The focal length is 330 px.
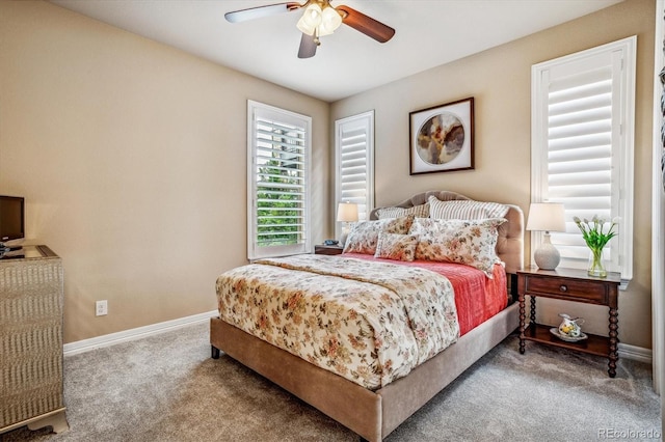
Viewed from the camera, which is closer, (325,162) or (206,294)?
(206,294)

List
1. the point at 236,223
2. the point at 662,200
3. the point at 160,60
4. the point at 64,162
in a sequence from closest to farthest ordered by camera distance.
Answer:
the point at 662,200 < the point at 64,162 < the point at 160,60 < the point at 236,223

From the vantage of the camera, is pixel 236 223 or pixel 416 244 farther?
pixel 236 223

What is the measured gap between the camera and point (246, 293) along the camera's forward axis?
2209mm

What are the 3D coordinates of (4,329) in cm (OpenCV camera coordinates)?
(-157, 52, 159)

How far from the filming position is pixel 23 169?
2498 millimetres

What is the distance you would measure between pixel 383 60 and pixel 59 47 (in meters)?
2.91

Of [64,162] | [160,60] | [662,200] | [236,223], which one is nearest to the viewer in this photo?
[662,200]

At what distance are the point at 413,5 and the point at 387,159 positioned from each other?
186 centimetres

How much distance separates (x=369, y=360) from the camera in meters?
1.50

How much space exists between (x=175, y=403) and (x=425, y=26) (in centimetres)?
343

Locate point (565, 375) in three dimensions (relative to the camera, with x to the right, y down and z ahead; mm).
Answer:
(1595, 1055, 2271)

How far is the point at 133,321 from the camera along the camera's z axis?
10.1 feet

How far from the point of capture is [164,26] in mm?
2914

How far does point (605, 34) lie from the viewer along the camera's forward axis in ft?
8.86

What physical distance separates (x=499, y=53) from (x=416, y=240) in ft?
6.78

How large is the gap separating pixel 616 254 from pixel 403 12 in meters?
2.58

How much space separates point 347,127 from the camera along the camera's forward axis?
466cm

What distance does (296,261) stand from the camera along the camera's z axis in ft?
8.64

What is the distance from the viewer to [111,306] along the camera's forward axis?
2.94m

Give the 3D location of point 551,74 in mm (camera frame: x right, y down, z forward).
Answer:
(1946, -1308, 2955)

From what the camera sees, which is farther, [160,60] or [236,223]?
[236,223]

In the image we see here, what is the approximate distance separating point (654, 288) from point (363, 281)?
6.56 ft
